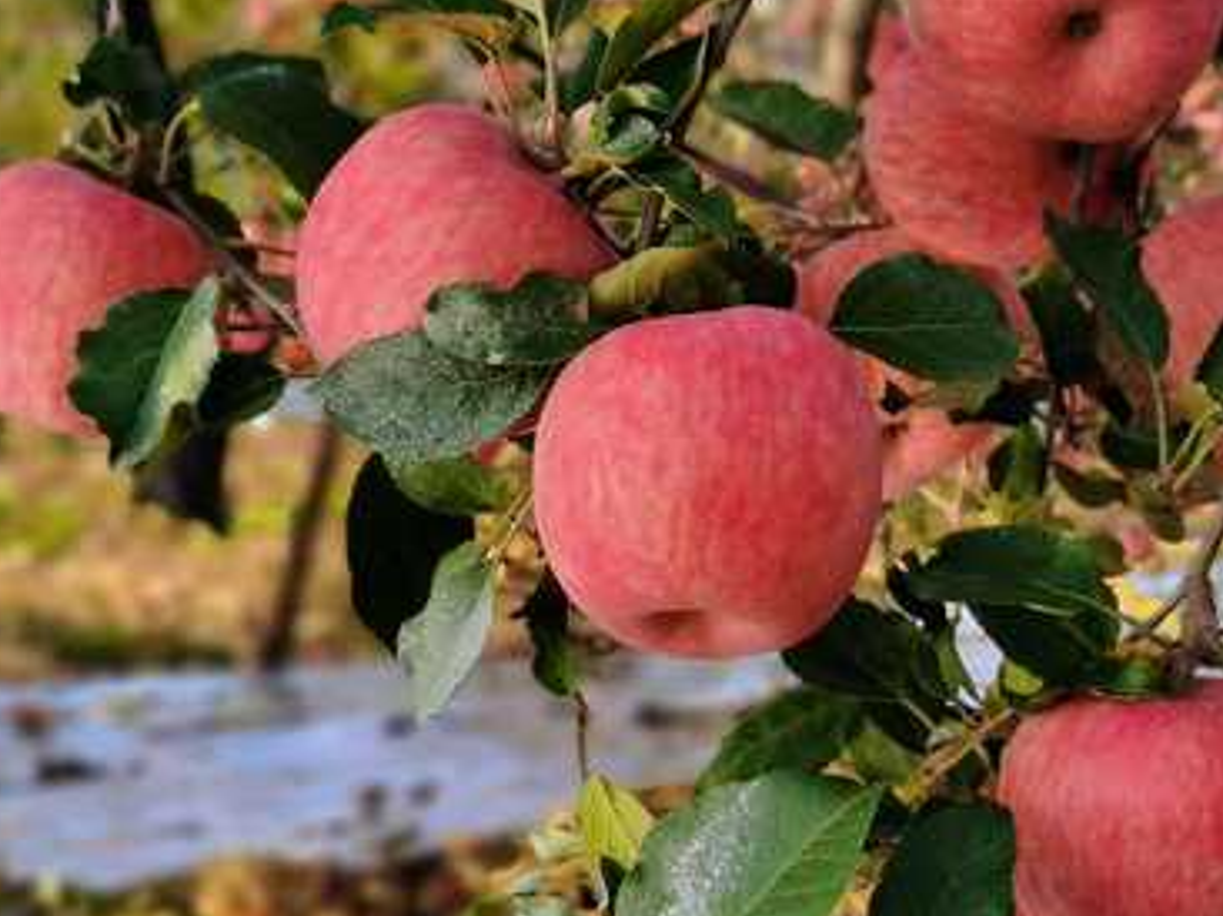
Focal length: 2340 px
depth of the apple with stem seen at <710, 479>
Tell me briefly.
In camera coordinates, the apple with stem seen at <710, 479> has a depth of 55.7 cm.
Quick check: width of the apple with stem seen at <710, 479>? Tell me briefly.
The apple with stem seen at <710, 479> measures 8.7 cm across.
